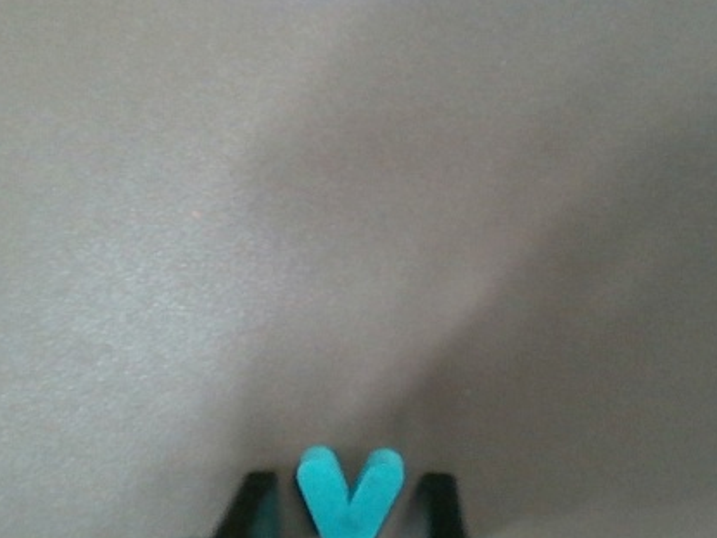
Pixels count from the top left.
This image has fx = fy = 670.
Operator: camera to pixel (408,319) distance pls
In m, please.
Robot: 0.152 meters
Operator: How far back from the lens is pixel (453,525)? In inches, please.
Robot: 5.2 inches
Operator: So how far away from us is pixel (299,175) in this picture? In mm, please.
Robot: 151 millimeters
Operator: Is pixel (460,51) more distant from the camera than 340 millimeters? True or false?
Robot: false
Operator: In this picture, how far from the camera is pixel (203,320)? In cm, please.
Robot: 15.6 centimeters
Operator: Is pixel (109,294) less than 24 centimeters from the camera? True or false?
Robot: true
